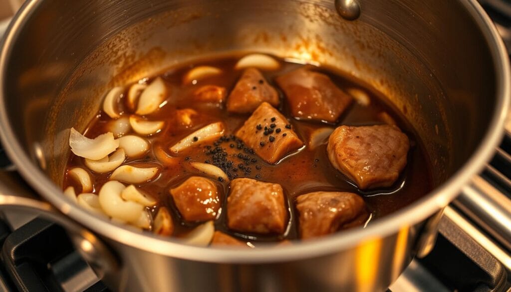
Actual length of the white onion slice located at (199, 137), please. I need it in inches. Around 1.3 inches
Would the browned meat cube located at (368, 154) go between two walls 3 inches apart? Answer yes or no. Yes
